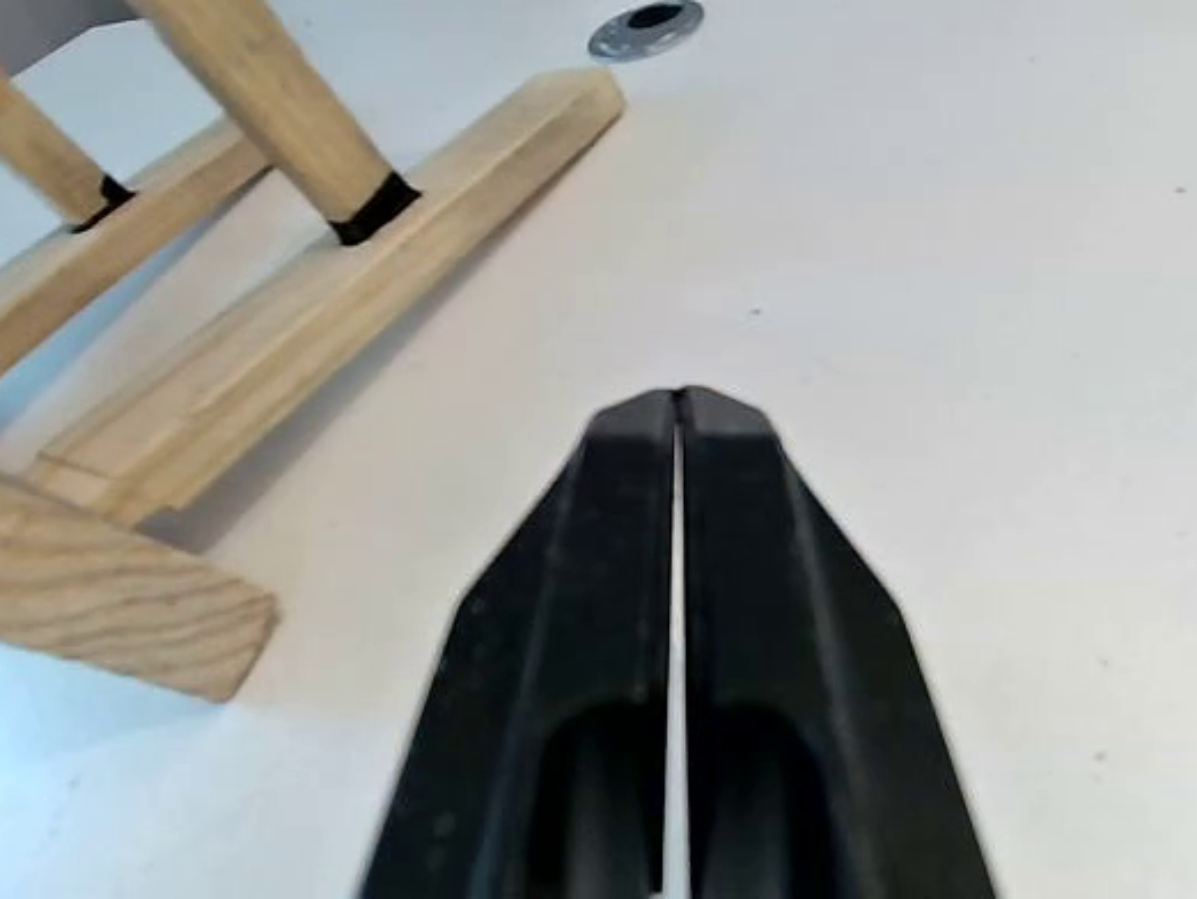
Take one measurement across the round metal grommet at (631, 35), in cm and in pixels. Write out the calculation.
Physical size ≈ 5.6 cm
Endpoints: (589, 50), (702, 12)
Size in pixels = √((702 - 589)² + (50 - 12)²) = 119 px
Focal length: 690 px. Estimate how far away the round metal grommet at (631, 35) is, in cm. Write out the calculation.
Depth = focal length × physical size / size in pixels = 690 × 5.6 / 119 = 32.5 cm
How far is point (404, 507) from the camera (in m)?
0.178
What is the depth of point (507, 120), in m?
0.252
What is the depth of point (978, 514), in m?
0.137
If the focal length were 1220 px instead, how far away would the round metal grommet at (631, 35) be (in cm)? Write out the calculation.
Depth = focal length × physical size / size in pixels = 1220 × 5.6 / 119 = 57.4 cm
